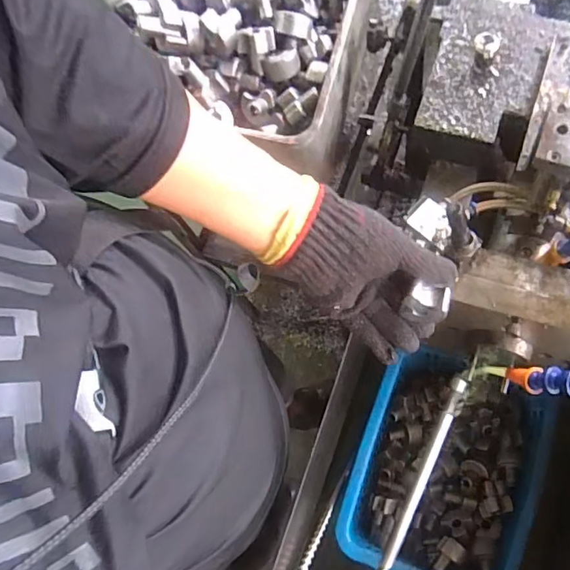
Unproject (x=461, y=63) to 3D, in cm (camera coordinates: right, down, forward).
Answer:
(21.7, -25.5, 63.1)

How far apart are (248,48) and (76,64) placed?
396mm

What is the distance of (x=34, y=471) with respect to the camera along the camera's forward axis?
0.903 ft

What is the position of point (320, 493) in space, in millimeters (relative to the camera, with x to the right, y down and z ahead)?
(55, 310, 707)

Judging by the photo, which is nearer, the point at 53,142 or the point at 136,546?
the point at 136,546

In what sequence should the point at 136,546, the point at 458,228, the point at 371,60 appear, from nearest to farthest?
the point at 136,546 → the point at 458,228 → the point at 371,60

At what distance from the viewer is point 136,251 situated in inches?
14.60

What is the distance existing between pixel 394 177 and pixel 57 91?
1.705 feet

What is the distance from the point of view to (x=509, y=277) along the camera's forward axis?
1.619 feet

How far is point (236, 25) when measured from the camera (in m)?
0.68

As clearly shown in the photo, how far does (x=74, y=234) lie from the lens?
315 mm

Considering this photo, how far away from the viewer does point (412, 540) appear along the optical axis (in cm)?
64.2

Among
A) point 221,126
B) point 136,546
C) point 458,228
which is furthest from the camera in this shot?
point 458,228

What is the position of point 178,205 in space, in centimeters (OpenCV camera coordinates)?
(-7.0, -5.0, 39.6)

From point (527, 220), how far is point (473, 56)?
0.21m

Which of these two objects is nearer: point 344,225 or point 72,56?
point 72,56

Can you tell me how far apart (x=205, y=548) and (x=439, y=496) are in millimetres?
445

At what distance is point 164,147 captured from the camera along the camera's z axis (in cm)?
36.3

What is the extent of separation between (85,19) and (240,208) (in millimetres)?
131

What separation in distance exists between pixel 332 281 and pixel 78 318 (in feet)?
0.61

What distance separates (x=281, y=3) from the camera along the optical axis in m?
0.71

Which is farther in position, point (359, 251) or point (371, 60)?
point (371, 60)

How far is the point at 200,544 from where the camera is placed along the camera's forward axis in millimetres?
340
